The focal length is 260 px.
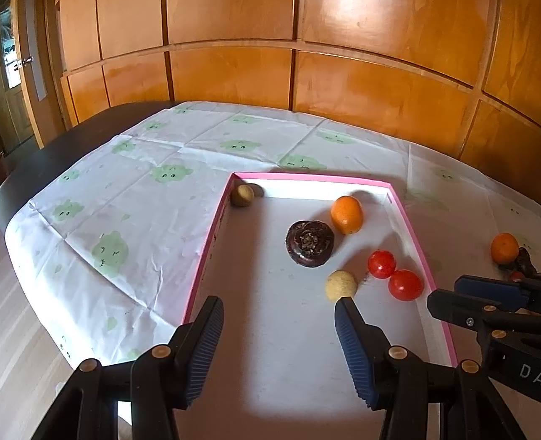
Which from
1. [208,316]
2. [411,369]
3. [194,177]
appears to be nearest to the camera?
[411,369]

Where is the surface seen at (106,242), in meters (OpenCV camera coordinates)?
(-0.183, 0.023, 0.245)

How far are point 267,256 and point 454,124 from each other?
471mm

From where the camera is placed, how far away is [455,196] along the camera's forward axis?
0.324 meters

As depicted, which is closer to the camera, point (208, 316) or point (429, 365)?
point (429, 365)

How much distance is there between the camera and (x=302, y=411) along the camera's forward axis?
13.3 cm

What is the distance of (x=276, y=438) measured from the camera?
11.9 cm

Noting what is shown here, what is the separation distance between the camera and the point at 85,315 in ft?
0.586

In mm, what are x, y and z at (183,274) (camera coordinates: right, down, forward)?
(-78, 48, 218)

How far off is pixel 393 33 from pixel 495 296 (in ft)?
1.563

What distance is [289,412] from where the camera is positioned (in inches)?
5.23

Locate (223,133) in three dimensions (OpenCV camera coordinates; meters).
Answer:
(-0.084, -0.153, 0.437)

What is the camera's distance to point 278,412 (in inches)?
5.23

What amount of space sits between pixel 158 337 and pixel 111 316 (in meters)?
0.052

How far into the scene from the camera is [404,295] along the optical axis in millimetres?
185

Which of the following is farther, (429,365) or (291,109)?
(291,109)

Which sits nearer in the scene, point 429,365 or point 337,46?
point 429,365

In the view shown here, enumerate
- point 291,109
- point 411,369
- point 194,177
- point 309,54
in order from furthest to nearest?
1. point 291,109
2. point 309,54
3. point 194,177
4. point 411,369

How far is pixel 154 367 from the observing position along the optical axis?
0.209 ft

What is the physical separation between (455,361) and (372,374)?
0.405 ft

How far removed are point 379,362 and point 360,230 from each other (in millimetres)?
203

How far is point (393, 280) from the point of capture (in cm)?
19.1

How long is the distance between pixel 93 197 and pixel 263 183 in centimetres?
25.2
